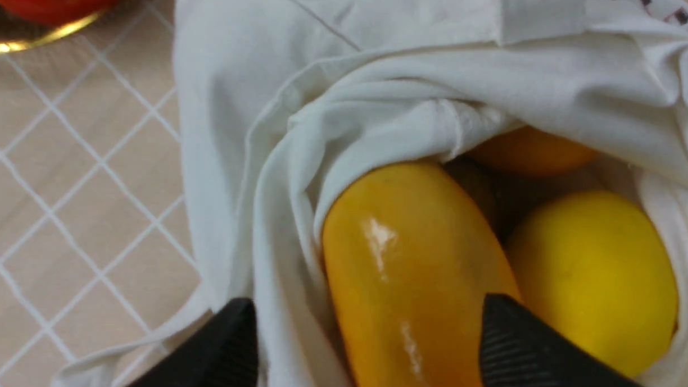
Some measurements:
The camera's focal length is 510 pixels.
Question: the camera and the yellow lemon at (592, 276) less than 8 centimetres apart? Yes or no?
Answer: No.

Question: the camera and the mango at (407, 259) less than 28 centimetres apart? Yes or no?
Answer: Yes.

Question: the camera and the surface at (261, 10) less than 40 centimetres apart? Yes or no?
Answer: Yes.

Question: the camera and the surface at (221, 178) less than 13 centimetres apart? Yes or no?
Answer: No.

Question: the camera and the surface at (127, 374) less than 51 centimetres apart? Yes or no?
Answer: Yes.

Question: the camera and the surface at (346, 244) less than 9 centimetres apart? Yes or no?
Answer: No.

